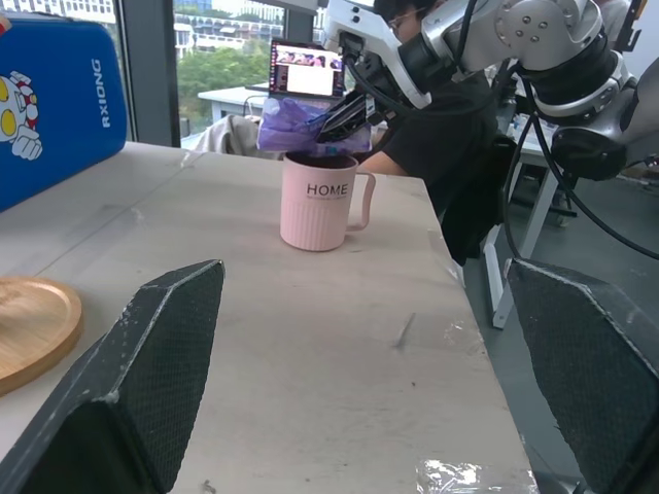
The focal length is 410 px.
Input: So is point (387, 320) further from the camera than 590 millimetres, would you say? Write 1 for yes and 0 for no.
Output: 0
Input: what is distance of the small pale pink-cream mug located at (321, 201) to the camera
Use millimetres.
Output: ~408 millimetres
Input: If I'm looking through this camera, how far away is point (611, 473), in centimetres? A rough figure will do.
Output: ~6 centimetres
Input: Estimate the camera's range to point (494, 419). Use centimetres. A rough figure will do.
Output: ~27 centimetres
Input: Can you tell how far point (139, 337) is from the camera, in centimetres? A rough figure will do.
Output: ~6 centimetres
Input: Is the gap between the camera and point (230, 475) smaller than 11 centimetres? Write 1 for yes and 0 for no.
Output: 0
